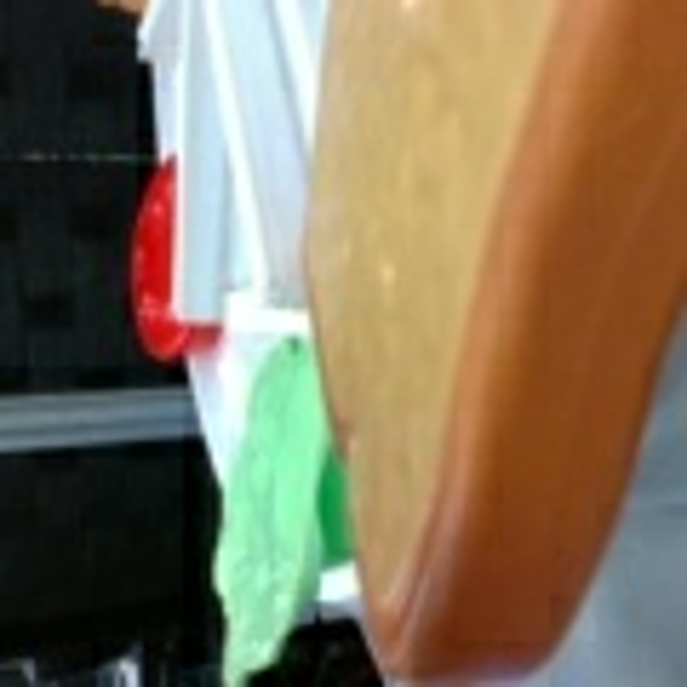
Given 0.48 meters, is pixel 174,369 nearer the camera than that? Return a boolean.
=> false
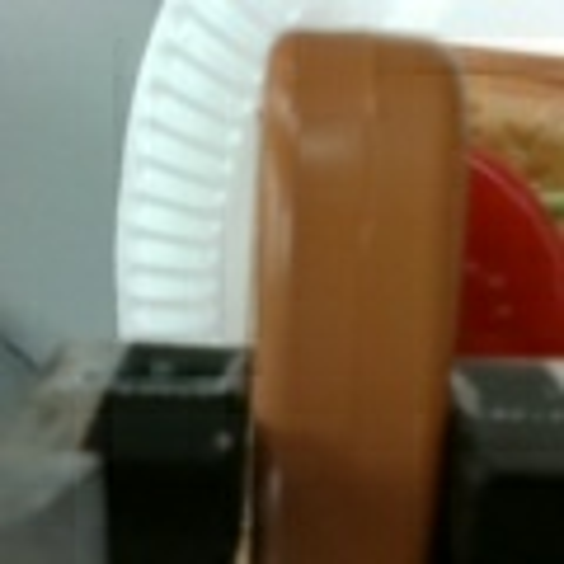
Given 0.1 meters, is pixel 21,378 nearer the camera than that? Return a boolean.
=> false
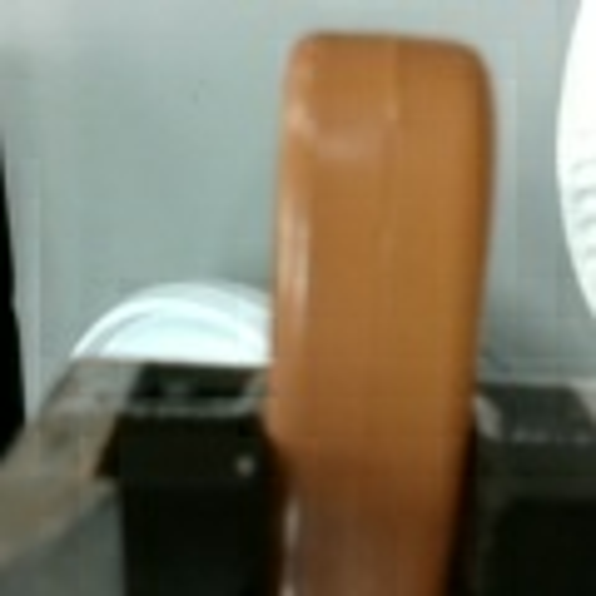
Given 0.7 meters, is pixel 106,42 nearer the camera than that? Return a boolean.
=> true
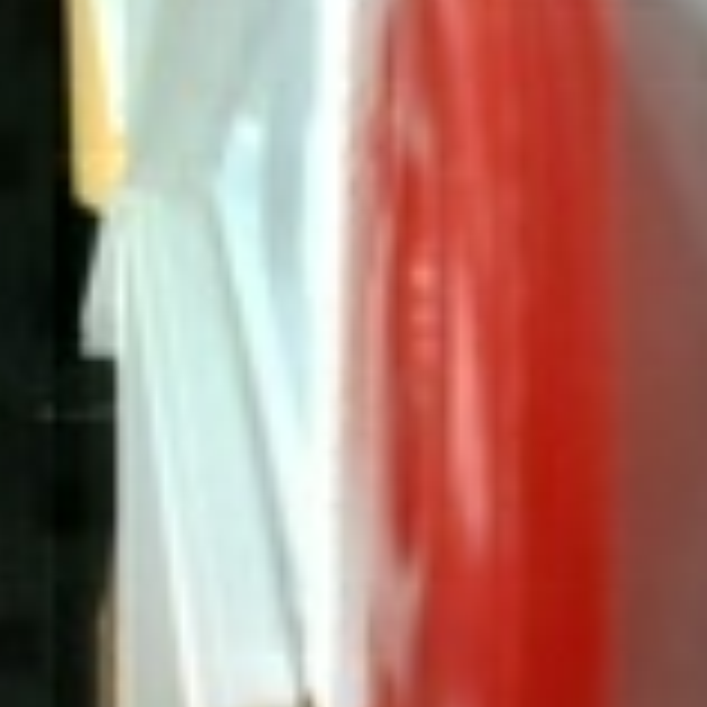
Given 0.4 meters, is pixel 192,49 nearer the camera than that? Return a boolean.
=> true
